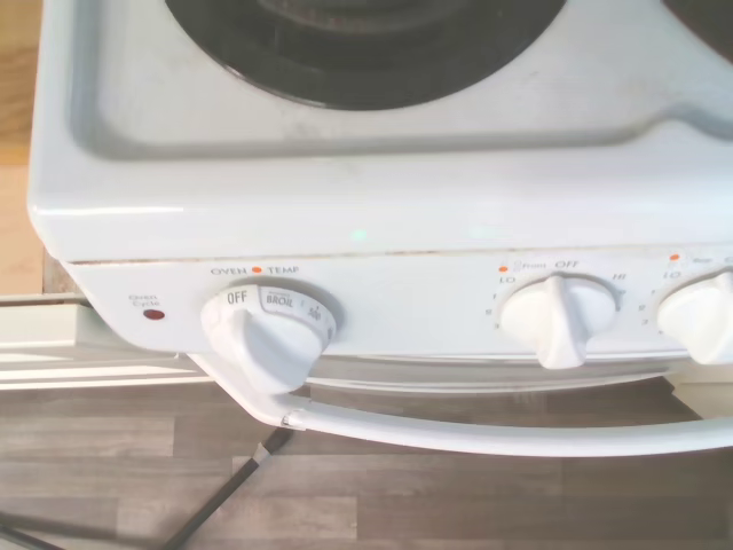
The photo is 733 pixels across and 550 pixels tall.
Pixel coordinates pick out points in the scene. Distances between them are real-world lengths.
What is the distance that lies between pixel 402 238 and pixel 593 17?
4.69 inches

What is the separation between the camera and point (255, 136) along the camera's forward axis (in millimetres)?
276

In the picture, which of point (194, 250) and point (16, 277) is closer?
point (194, 250)

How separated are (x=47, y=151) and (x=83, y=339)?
101 mm

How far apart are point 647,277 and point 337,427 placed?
190mm

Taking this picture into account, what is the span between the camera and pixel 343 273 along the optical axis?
29.4 centimetres

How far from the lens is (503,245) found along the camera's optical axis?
0.918 ft

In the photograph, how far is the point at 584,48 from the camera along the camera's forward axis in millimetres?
280

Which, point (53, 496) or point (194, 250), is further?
point (53, 496)

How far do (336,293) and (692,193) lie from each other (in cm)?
15.0

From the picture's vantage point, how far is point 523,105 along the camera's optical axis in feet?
0.91

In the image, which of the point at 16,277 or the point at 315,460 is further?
the point at 315,460

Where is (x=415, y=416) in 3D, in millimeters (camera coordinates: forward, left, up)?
(1151, -65, -231)

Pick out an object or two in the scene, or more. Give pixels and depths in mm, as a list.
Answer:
- oven knob (265,332): 295 mm
- burner knob (559,322): 287 mm
- oven-door handle (480,433): 389 mm

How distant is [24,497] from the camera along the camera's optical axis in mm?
1165

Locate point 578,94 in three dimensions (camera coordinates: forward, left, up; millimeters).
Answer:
(278, -81, 74)

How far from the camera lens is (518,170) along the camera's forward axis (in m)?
0.26

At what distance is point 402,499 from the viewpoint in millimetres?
1137
